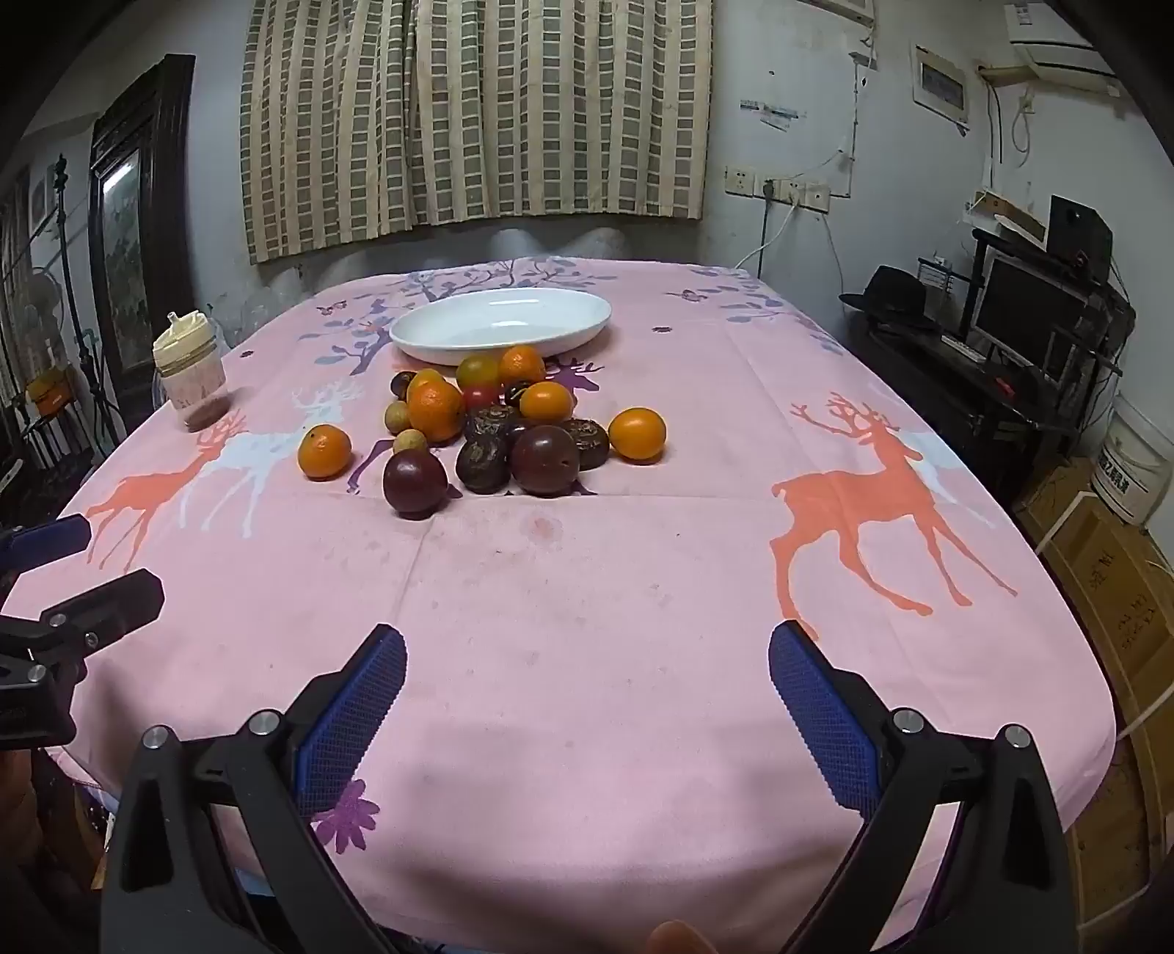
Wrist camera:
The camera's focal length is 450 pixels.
is the dark red fruit at [544, 459] closer to the camera than the white oval plate at [552, 319] or farther? select one please
(A) closer
(B) farther
(A) closer
Is the width of the dark red fruit at [544, 459] smaller than 9cm?
(A) Yes
(B) No
(A) Yes
